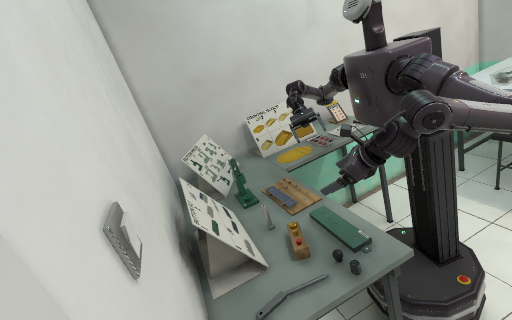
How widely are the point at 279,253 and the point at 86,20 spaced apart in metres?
1.15

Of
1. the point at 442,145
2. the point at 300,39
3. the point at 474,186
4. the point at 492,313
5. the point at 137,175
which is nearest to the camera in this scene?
the point at 137,175

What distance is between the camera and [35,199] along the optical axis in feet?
0.73

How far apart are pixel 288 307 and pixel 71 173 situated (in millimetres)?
619

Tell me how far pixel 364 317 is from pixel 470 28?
260.6 centimetres

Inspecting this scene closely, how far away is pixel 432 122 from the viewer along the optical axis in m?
0.51

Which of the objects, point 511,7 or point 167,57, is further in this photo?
point 511,7

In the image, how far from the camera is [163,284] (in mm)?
479

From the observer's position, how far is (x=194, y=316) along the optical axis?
0.61m

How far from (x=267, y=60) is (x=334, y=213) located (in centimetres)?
122.5

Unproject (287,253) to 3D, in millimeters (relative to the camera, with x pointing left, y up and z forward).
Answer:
(-105, -310, 883)

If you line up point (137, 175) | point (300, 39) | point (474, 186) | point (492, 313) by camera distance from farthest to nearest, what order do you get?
point (474, 186), point (300, 39), point (492, 313), point (137, 175)

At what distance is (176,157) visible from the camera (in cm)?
174.6

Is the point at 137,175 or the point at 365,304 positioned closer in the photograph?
the point at 137,175

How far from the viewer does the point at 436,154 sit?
41.90 inches

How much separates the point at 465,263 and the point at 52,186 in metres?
1.59

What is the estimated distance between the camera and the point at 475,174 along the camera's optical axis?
2173 mm

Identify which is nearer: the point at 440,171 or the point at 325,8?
the point at 440,171

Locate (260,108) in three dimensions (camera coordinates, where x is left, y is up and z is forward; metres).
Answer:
(-0.032, 0.362, 1.868)

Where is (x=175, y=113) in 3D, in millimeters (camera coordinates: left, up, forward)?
(508, 293, 1678)

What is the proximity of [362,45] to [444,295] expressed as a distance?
1.71m

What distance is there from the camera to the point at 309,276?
77.1cm

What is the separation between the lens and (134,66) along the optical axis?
1.54m
